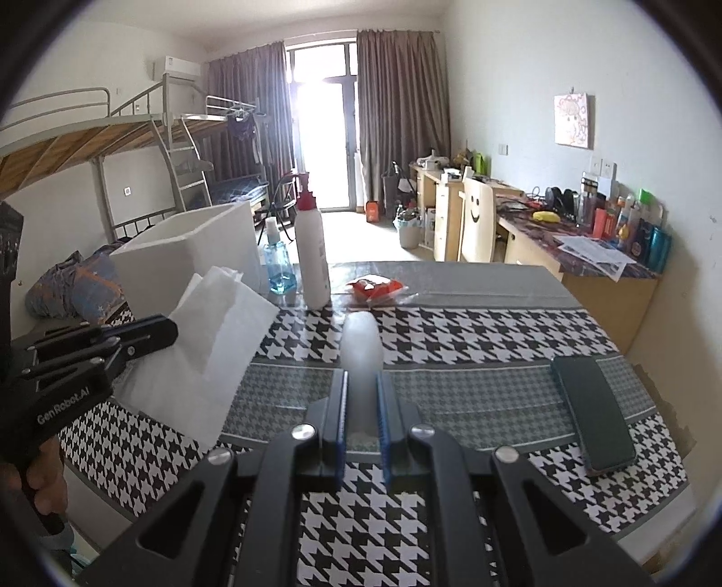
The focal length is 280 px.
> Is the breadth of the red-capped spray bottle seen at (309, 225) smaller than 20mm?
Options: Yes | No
No
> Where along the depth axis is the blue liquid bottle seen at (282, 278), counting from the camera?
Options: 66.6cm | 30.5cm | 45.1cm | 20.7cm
45.1cm
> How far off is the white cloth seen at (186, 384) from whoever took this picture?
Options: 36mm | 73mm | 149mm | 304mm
149mm
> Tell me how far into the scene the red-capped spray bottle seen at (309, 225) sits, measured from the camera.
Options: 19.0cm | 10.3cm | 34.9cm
34.9cm
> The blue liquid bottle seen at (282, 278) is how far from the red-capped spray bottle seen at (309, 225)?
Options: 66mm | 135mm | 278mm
135mm
